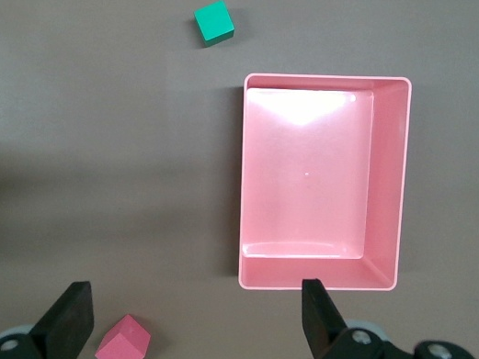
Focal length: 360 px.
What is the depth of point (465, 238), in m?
0.64
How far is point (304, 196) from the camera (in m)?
0.63
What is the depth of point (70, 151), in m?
0.62
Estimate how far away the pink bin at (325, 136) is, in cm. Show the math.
Actual span ≈ 25.5 cm
Opposite edges: (242, 180), (403, 185)
Apparent span = sqrt((403 - 242)^2 + (185 - 180)^2) = 161 px
Distance = focal length * actual span / apparent span = 360 * 25.5 / 161 = 57.0 cm
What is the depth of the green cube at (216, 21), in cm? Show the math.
Actual span ≈ 5.0 cm
Opposite edges: (200, 28), (230, 17)
Apparent span = sqrt((230 - 200)^2 + (28 - 17)^2) = 32 px
Distance = focal length * actual span / apparent span = 360 * 5.0 / 32 = 56.2 cm
